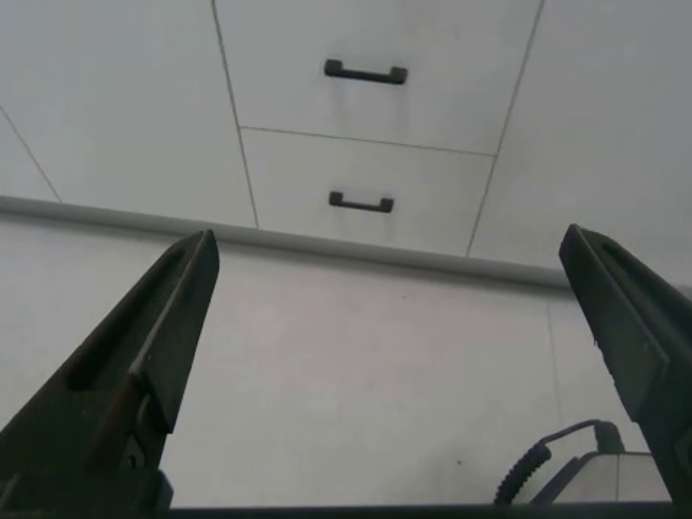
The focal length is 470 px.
range to the spot at pixel column 343, row 172 (inches): 28.4
the spot at pixel column 54, row 327 observed depth (inches): 32.4
the spot at pixel column 156, row 58 ↔ the spot at pixel column 343, row 172 distance (inches): 11.7
the spot at pixel column 156, row 58 camera distance (inches): 24.7
camera range to the spot at pixel column 472, row 244 (inches): 31.4
camera range to the spot at pixel column 116, row 64 (inches): 25.3
distance from camera to the spot at pixel column 462, row 443 (inches): 28.2
